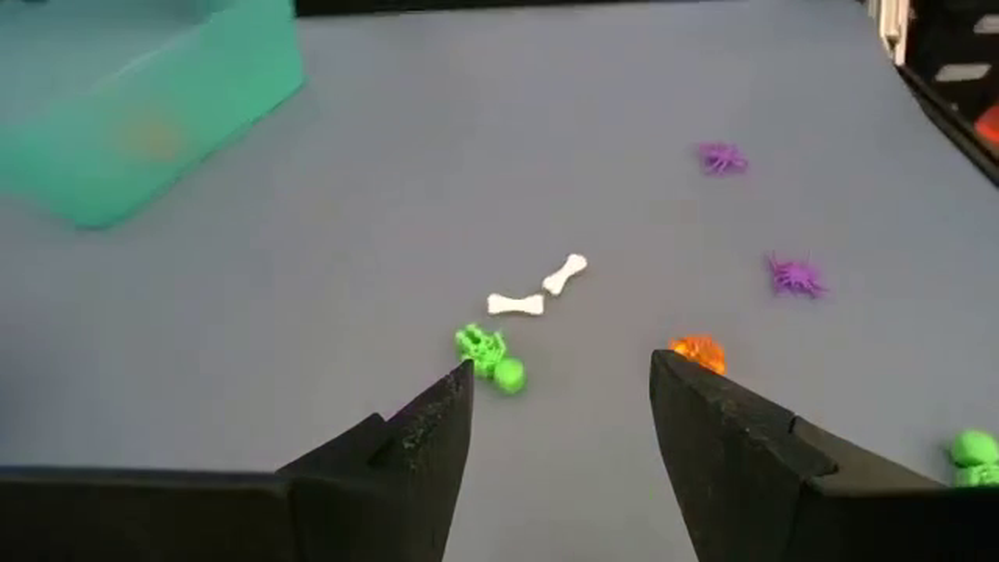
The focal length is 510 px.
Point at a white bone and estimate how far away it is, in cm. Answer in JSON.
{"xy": [556, 280], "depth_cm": 23.8}
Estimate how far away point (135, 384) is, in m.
0.210
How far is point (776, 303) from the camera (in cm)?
23.2
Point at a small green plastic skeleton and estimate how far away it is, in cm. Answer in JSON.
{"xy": [479, 345], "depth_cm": 21.0}
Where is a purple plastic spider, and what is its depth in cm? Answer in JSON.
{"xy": [723, 161], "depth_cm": 29.2}
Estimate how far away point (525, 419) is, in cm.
19.9
